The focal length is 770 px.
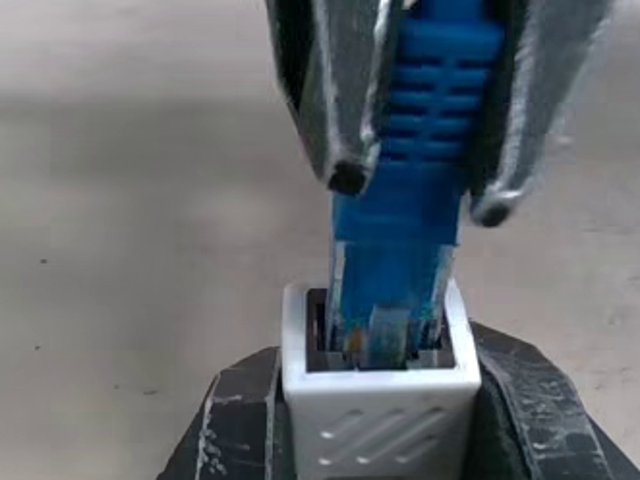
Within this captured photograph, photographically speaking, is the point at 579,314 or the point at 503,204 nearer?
the point at 503,204

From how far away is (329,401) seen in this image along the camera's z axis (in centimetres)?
7.7

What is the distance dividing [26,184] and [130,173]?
1.8 centimetres

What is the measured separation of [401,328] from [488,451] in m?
0.015

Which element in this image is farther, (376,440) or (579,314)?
(579,314)

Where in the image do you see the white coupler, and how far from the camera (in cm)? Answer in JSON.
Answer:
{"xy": [376, 455], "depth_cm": 8.1}

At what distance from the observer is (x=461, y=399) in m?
0.078

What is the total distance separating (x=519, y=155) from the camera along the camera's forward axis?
2.42 inches

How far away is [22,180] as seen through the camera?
13.7 centimetres

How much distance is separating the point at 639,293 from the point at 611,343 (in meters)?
0.014

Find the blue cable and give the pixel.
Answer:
[422,88]

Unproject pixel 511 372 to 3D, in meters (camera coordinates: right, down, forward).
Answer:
(0.020, 0.014, 0.080)

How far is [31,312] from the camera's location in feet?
0.364

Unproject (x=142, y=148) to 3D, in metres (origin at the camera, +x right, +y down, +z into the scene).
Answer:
(-0.034, -0.017, 0.146)

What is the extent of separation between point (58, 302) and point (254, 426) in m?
0.052

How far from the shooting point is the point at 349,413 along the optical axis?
0.078 m

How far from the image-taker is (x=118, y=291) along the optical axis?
0.116m

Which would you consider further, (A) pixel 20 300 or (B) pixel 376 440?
(A) pixel 20 300

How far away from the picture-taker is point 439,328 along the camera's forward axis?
82 mm
